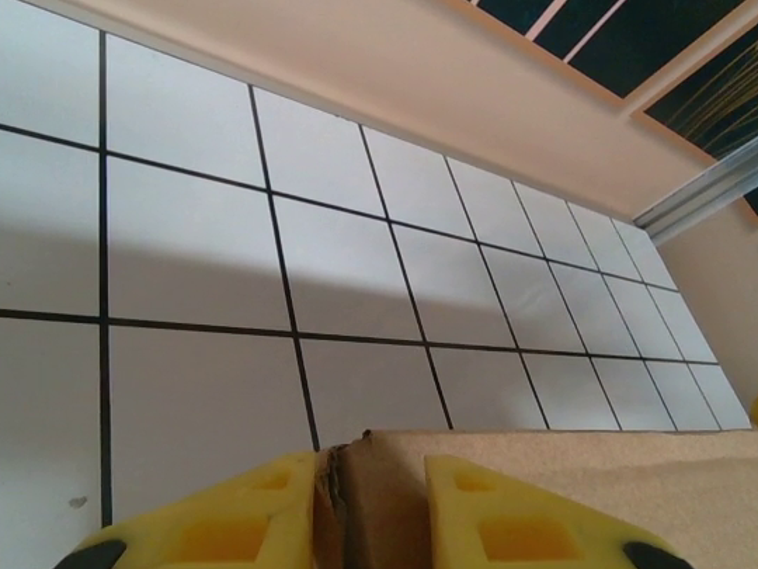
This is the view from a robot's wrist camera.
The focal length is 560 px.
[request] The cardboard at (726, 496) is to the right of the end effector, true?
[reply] Yep
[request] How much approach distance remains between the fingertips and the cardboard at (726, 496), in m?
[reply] About 0.051 metres along the axis.
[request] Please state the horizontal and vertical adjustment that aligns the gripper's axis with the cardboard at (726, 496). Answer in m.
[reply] Move the gripper 0.108 metres to the right and 0.059 metres down.
